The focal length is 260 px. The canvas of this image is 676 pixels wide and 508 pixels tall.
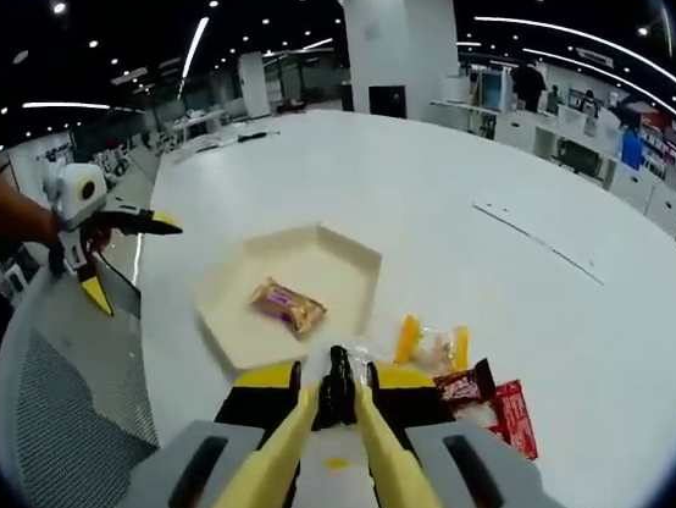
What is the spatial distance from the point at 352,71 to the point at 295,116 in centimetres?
192.8

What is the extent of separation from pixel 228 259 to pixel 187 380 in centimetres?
16.6

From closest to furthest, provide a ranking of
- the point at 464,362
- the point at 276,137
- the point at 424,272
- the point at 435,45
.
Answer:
the point at 464,362 → the point at 424,272 → the point at 276,137 → the point at 435,45

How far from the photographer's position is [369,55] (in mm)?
2433

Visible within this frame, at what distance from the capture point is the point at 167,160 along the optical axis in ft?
3.62

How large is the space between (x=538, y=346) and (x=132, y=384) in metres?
0.46

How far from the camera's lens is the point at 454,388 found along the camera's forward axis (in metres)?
0.17

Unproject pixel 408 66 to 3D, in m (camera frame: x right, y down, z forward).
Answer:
(0.757, -1.996, 2.151)

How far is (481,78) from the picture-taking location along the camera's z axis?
1.71 metres

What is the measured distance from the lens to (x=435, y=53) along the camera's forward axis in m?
2.17

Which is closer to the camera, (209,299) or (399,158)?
(209,299)

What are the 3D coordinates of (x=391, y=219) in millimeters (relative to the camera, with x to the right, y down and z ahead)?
(88, -57, 420)

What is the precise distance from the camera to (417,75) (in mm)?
2241

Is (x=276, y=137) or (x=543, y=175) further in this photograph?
(x=276, y=137)

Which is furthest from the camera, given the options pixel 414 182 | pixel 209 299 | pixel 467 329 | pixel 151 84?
pixel 151 84

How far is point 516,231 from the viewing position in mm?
365

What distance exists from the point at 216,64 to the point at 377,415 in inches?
266.66

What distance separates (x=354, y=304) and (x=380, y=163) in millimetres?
478

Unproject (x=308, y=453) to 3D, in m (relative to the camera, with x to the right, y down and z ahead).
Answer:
(-0.024, 0.161, 0.161)

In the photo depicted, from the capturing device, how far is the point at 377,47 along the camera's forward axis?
2268mm

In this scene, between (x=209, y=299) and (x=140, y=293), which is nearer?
(x=209, y=299)

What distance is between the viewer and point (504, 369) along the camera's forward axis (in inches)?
7.70

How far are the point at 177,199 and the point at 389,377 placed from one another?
71.8cm
